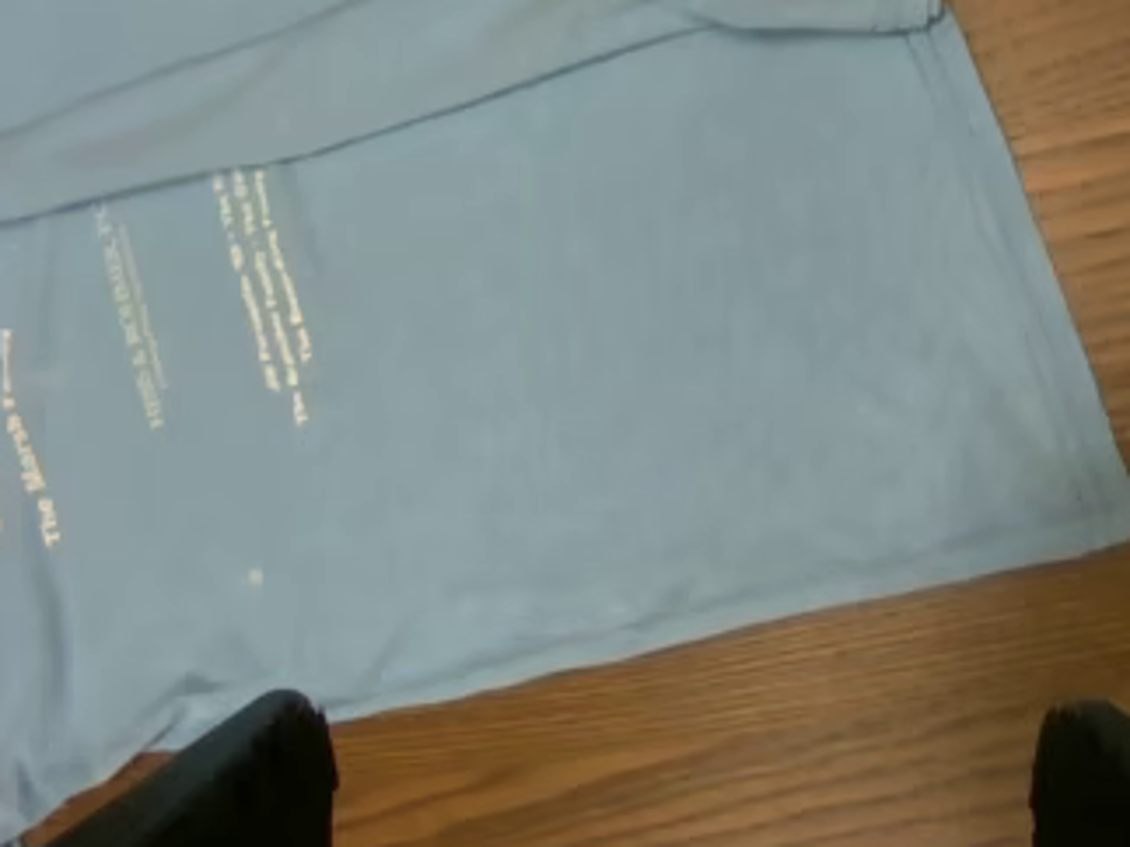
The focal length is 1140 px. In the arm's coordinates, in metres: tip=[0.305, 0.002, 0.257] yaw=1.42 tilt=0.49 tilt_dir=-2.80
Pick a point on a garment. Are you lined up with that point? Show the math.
Garment: at (141, 432)
Going straight down, the gripper lands at: (896, 455)
Error right in the image ≈ -0.281 m
Error up in the image ≈ 0.000 m
Image right, in the arm's axes = (cos(yaw), sin(yaw)) = (cos(1.42), sin(1.42)) = (0.150, 0.989)
Image up, in the arm's axes = (-sin(yaw), cos(yaw)) = (-0.989, 0.150)
Move = error right * image right + error up * image up = -0.281 * (0.150, 0.989) + 0.000 * (-0.989, 0.150) = (-0.042, -0.278) m
New position = tip + move = (0.305, 0.002) + (-0.042, -0.278) = (0.263, -0.276) m
Length of the move = sqrt((-0.042)^2 + (-0.278)^2) = 0.281 m
Lined up (within 0.02 m)? 0.281 >= 0.02, so no
